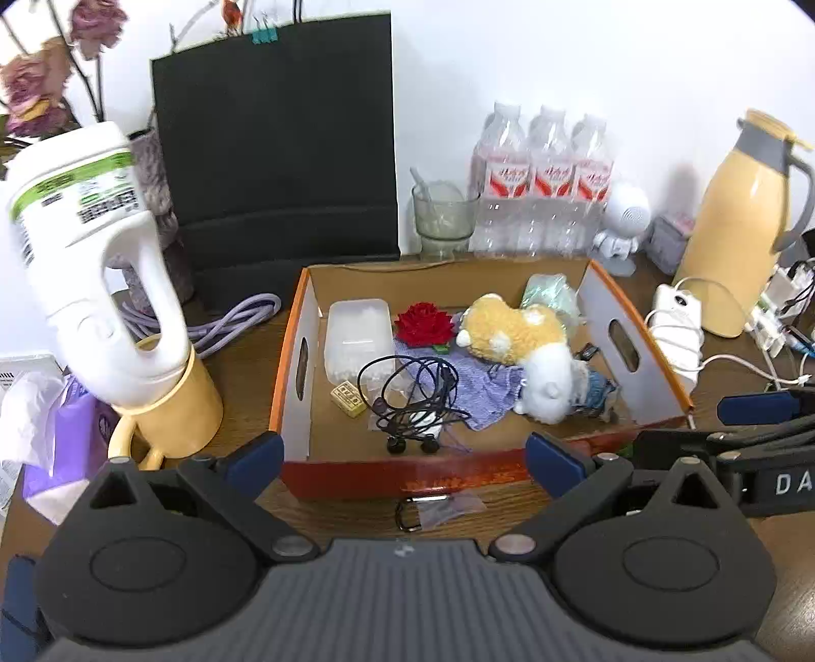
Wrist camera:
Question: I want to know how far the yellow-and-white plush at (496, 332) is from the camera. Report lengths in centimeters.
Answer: 32.5 cm.

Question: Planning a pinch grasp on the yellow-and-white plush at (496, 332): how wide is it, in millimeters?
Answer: 51 mm.

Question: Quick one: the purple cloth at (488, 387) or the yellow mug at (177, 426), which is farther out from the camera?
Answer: The purple cloth.

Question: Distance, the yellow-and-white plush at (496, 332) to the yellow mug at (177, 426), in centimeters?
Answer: 28.7 cm.

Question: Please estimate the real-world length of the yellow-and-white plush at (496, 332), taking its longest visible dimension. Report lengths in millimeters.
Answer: 91 mm.

